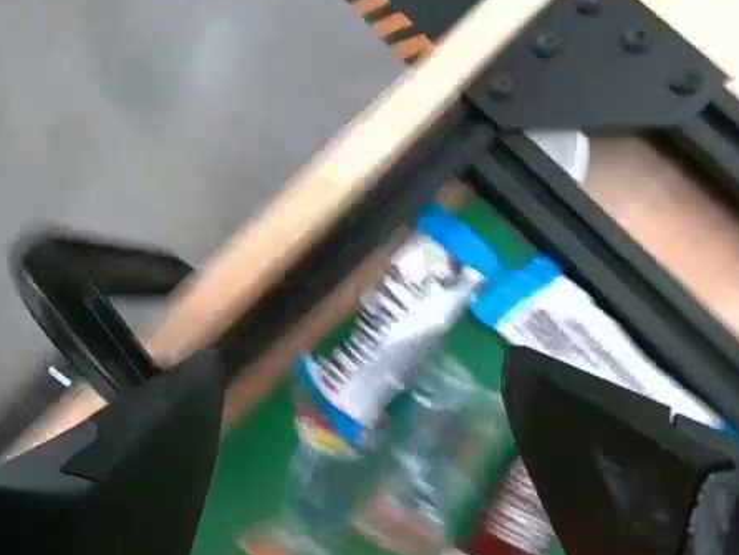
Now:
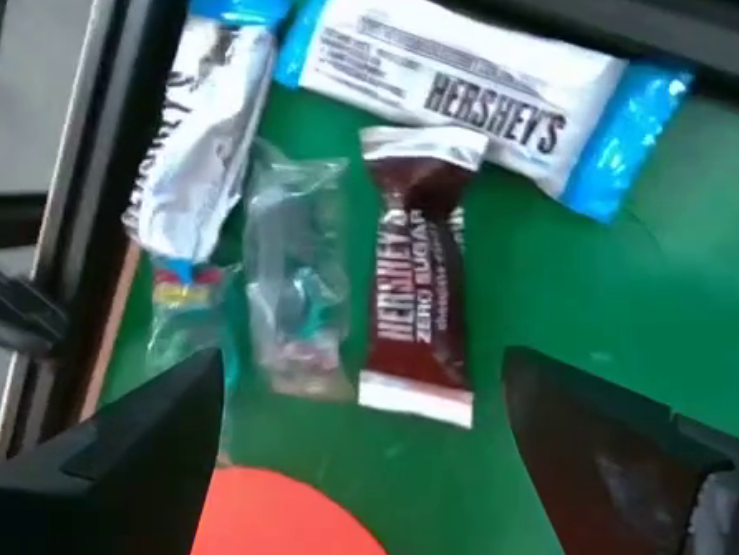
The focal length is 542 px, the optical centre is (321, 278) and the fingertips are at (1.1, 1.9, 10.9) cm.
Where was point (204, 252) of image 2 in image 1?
[371, 421]
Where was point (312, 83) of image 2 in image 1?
[508, 334]
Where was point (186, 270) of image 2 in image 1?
[351, 429]
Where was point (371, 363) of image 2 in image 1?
[468, 548]
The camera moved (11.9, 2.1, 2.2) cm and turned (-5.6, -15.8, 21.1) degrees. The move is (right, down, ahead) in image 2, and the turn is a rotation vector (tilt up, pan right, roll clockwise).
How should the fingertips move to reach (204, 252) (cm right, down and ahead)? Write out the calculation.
In image 1: (371, 421)
Lens distortion: small
Without the rotation = (371, 421) rotated by (5.6, 15.8, -21.1) degrees = (567, 318)
Shift in x = 567 − 204 = 363 px
Pixels from centre = 567 − 321 = 246 px
Depth = (focal length × move right − pixels from centre × move ahead) ÷ shift = (542 × 11.9 − 246 × 2.2) ÷ 363 = (6449.8 − 541.2) ÷ 363 = 5908.6 ÷ 363 = 16.3 cm
Right of the camera = (x − centre x) × depth ÷ focal length = (204 − 321) × 16.3 ÷ 542 = -3.5 cm
Down from the camera = (y − centre y) × depth ÷ focal length = (252 − 278) × 16.3 ÷ 542 = -0.8 cm
Offset = (right, down, depth) − fingertips = (-3.5, -0.8, 16.3) − (1.1, 1.9, 10.9) = (-4.6, -2.7, 5.4) cm
If I closed now, would that point be between the fingertips? no
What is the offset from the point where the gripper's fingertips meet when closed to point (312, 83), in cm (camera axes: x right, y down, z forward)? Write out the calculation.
In image 1: (508, 334)
Lens distortion: small
Without the rotation = (508, 334) rotated by (5.6, 15.8, -21.1) degrees = (694, 174)
Shift in x = 694 − 312 = 382 px
Pixels from centre = 694 − 321 = 373 px
Depth = (focal length × move right − pixels from centre × move ahead) ÷ shift = (542 × 11.9 − 373 × 2.2) ÷ 382 = (6449.8 − 820.6) ÷ 382 = 5629.2 ÷ 382 = 14.7 cm
Right of the camera = (x − centre x) × depth ÷ focal length = (312 − 321) × 14.7 ÷ 542 = -0.2 cm
Down from the camera = (y − centre y) × depth ÷ focal length = (83 − 278) × 14.7 ÷ 542 = -5.3 cm
Offset = (right, down, depth) − fingertips = (-0.2, -5.3, 14.7) − (1.1, 1.9, 10.9) = (-1.3, -7.2, 3.8) cm
If I closed now, would that point be between the fingertips? no
